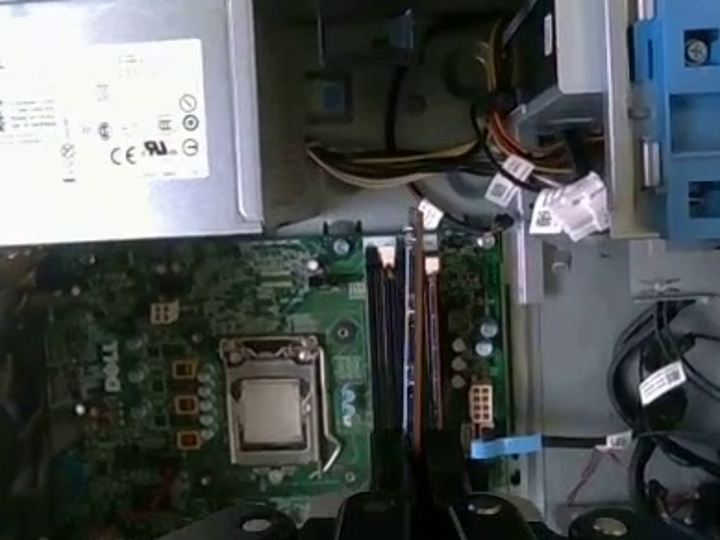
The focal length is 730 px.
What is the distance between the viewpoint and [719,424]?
1.260ft

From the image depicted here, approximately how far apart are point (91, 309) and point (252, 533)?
301 mm

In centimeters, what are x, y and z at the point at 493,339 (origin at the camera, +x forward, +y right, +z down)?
(37.0, 6.7, 3.4)

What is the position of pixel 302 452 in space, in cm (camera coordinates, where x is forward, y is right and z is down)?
(37.7, -2.9, 9.2)

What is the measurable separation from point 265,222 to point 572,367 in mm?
221

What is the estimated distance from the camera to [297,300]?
374 millimetres

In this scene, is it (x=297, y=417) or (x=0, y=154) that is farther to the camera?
(x=297, y=417)

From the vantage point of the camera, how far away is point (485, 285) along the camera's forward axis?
1.210 ft

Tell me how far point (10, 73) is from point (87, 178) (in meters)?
0.041

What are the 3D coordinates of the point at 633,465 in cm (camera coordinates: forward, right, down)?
(34.5, 12.8, 9.1)

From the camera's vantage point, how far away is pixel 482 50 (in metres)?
0.366

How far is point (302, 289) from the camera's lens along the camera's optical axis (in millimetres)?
373

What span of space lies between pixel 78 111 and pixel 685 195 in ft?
0.604

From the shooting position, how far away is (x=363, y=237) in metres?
0.369

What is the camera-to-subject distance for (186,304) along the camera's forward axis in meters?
0.376

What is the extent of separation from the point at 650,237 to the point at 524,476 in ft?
0.679

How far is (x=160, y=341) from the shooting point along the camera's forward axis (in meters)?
0.380

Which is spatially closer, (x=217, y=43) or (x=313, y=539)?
(x=313, y=539)

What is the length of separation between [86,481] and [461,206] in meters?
0.245

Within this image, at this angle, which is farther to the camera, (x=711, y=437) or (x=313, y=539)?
(x=711, y=437)

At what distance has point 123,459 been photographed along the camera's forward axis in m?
0.387

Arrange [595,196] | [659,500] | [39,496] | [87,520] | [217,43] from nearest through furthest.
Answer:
[217,43], [595,196], [39,496], [659,500], [87,520]

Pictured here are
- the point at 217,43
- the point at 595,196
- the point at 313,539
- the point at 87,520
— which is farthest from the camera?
the point at 87,520
